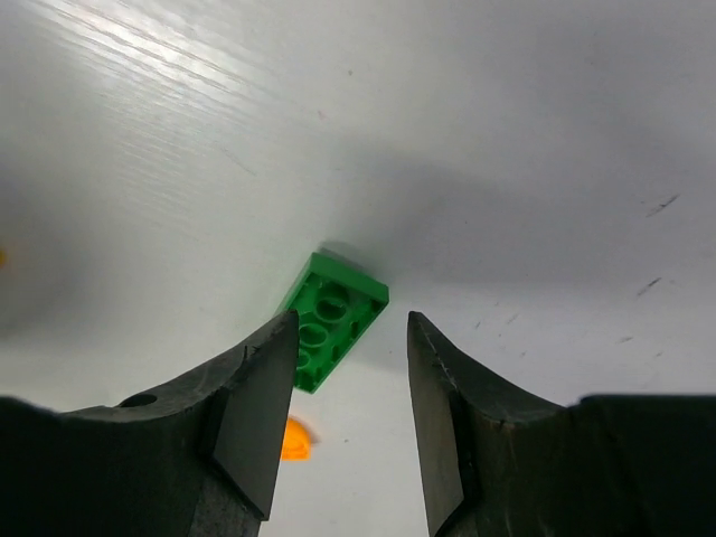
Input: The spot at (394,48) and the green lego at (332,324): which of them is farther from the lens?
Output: The green lego at (332,324)
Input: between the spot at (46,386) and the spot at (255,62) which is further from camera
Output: The spot at (46,386)
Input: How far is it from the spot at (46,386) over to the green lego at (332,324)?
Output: About 15.9 centimeters
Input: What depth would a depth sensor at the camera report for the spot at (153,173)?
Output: About 14.4 centimeters
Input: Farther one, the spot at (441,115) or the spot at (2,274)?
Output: The spot at (2,274)
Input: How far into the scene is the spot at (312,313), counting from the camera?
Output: About 16.5 centimeters
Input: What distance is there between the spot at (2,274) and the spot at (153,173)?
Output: About 8.6 centimeters
